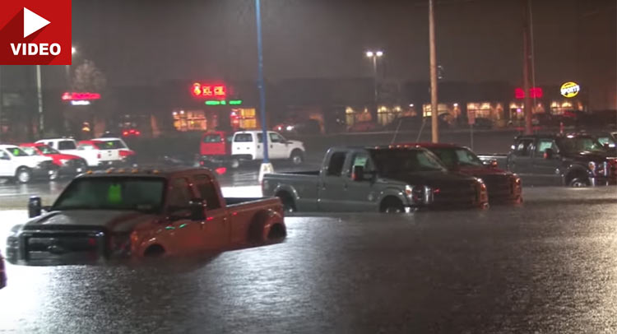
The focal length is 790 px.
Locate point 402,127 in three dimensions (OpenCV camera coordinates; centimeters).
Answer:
(848, -359, 7081)

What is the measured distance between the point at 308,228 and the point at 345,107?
66.1 m

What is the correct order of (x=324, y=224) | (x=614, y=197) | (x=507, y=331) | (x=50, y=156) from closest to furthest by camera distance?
(x=507, y=331) < (x=324, y=224) < (x=614, y=197) < (x=50, y=156)

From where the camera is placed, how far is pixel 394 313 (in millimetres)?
7199

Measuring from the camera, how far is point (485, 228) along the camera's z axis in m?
13.1

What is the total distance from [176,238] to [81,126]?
178ft

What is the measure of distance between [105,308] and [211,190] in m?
3.54

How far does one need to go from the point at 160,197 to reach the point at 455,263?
12.5ft

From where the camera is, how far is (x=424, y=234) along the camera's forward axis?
41.1 ft

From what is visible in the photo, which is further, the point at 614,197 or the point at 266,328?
the point at 614,197

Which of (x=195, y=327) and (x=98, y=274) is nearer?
(x=195, y=327)

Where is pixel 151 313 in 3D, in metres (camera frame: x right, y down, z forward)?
(-1.46, 1.37, 7.32)

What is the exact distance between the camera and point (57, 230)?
944 cm

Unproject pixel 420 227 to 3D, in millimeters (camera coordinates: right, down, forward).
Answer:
(1901, 1023, 13320)

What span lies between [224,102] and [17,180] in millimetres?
23246

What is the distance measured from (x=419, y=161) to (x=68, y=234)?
8.80 metres

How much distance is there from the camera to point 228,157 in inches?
1608

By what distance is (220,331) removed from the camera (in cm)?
669

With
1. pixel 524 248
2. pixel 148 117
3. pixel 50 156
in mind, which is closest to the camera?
pixel 524 248

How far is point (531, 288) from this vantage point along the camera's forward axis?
8.22 m

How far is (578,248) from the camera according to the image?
1081 cm

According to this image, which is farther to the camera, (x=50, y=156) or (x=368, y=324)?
(x=50, y=156)

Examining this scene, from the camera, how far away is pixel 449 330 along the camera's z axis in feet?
21.7
